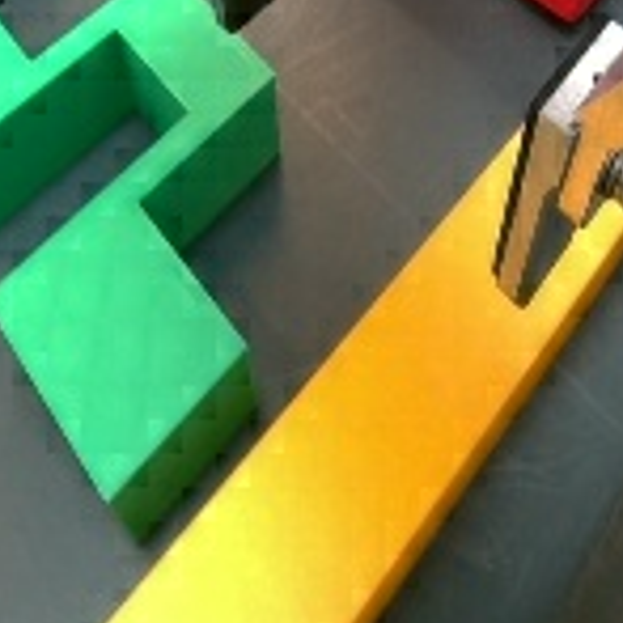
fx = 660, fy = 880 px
Tell which is farther away: the surface at x=277, y=557 or the surface at x=243, y=383. The surface at x=243, y=383 is farther.
Please tell me whether the surface at x=260, y=459 or the surface at x=375, y=44 is farther from the camera. It's the surface at x=375, y=44.
The surface at x=247, y=256 closer than 4 inches to the lens? True or false? False.
Report the depth value at the surface at x=95, y=531. Measure in inches. It's 7.5 inches away.
Can you tell how far the surface at x=205, y=536 is from the camera, in inches? Estimated at 6.0 inches.
